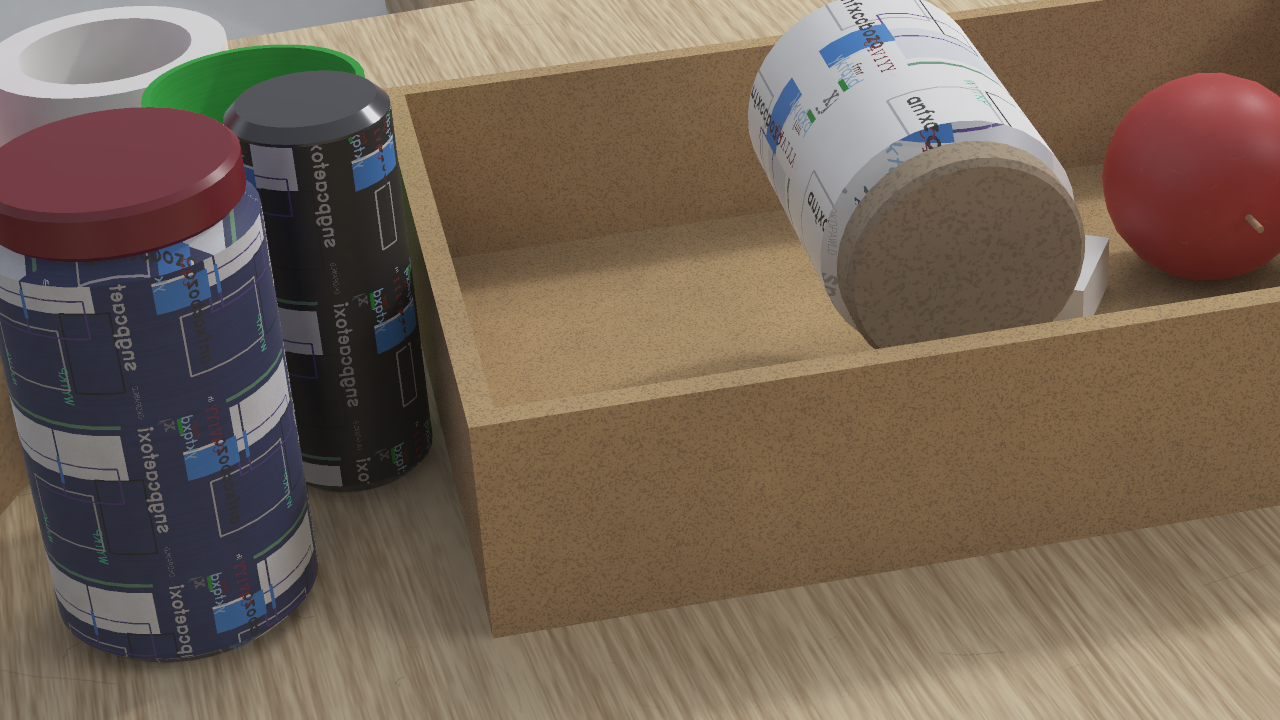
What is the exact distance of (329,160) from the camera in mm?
712

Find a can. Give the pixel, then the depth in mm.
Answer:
(339,272), 731 mm

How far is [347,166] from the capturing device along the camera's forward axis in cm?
71.6

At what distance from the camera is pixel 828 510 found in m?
0.700

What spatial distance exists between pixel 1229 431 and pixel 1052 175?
0.097m

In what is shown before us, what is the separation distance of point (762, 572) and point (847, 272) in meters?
0.096

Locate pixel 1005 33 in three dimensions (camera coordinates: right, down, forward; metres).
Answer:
(0.145, -0.130, 0.916)

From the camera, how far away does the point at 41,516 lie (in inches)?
27.05

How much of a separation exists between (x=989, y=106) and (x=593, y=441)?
0.169m

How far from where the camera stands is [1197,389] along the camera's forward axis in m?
0.706

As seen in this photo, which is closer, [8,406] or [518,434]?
[518,434]

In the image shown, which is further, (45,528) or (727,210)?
(727,210)

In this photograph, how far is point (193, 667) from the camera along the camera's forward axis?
2.281 feet

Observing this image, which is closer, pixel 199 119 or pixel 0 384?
pixel 199 119

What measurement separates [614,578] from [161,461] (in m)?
0.140

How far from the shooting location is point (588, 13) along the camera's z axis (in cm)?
114.7

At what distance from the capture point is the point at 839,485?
697 mm

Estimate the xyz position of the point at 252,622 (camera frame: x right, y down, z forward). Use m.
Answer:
(-0.117, 0.079, 0.694)
